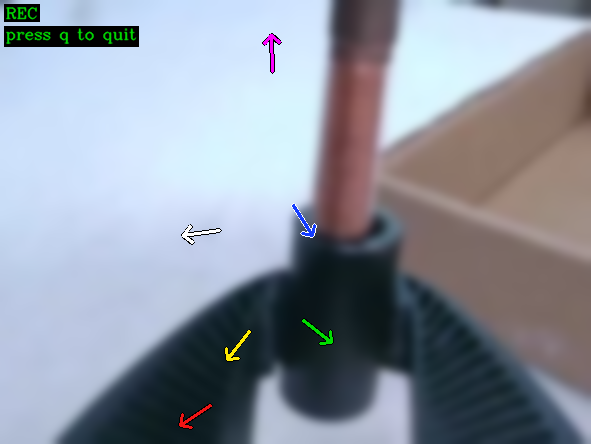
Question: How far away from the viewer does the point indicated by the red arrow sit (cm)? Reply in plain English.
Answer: That's 8.7cm.

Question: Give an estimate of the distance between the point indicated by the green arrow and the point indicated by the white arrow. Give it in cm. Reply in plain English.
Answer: Around 15.4cm.

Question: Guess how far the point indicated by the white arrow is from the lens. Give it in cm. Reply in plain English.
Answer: Its depth is about 25.7cm.

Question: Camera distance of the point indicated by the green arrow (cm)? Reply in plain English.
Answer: 11.1cm from the camera.

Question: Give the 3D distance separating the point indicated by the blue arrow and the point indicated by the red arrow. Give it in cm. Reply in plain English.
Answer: That's roughly 3.5cm.

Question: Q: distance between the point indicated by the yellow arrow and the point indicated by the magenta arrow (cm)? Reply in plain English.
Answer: It's about 40.5cm.

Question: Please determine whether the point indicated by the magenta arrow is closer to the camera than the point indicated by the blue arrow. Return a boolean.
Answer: false

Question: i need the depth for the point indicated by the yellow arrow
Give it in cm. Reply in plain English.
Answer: About 9.9cm from the camera.

